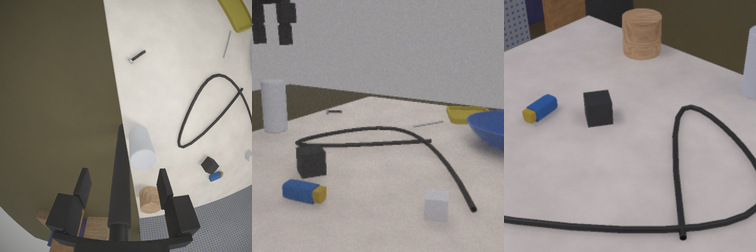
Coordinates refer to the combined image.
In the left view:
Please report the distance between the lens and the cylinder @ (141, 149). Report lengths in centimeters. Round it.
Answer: 18 cm
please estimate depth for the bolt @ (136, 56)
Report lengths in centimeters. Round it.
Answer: 20 cm
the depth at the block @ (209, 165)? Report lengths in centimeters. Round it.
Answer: 27 cm
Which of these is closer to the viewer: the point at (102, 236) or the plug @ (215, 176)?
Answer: the plug @ (215, 176)
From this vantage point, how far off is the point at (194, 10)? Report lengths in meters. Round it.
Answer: 0.17 m
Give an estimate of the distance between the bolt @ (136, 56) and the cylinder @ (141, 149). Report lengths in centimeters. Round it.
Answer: 15 cm
